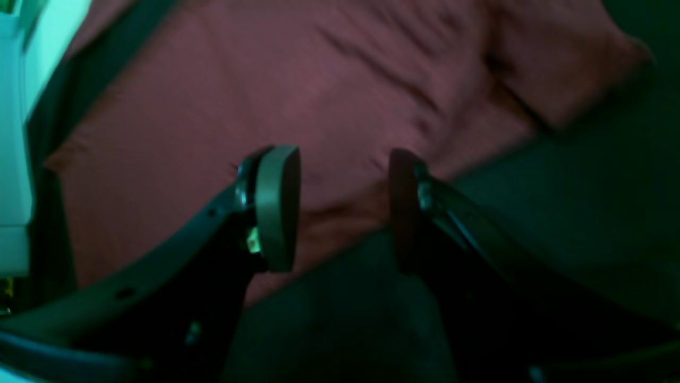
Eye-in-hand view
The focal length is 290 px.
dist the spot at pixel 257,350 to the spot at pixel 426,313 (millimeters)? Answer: 174 millimeters
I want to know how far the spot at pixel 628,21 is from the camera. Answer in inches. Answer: 6.6 inches
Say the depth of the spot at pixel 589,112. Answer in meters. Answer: 0.173 meters
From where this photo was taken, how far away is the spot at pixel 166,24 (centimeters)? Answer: 38.1 centimeters
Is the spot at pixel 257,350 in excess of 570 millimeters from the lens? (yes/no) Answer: no
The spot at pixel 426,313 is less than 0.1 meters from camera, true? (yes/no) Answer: no
